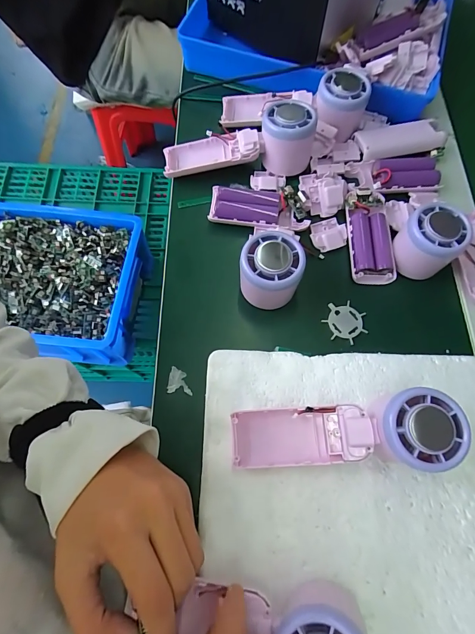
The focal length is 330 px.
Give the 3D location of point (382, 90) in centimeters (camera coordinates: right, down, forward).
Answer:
(16.6, -25.8, 38.2)

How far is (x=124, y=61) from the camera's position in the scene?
65.7 centimetres

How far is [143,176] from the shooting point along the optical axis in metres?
0.810

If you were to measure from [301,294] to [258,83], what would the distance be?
0.261 meters

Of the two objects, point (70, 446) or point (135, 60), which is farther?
point (135, 60)

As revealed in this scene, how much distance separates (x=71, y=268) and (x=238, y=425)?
1.564 feet

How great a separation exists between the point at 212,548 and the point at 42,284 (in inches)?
21.03

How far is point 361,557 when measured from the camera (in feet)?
0.795

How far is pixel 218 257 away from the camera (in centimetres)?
36.2

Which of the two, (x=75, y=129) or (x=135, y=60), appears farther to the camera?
(x=75, y=129)

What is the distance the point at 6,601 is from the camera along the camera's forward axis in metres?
0.192

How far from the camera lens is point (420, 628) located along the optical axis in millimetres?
227

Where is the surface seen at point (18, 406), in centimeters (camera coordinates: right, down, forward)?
(-17.0, 7.0, 26.2)

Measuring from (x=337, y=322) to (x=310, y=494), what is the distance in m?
0.152

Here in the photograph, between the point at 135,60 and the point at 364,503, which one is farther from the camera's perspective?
the point at 135,60

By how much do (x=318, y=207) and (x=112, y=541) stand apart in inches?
13.35

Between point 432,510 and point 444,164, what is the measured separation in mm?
360

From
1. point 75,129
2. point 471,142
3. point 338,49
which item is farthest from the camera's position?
point 75,129

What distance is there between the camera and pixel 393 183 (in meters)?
0.358

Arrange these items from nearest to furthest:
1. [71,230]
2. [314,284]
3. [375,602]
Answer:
[375,602] < [314,284] < [71,230]

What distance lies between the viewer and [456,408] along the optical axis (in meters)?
0.226

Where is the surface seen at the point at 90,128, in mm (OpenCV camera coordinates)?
(-611, -782, 1416)

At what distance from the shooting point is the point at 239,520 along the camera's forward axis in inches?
9.98
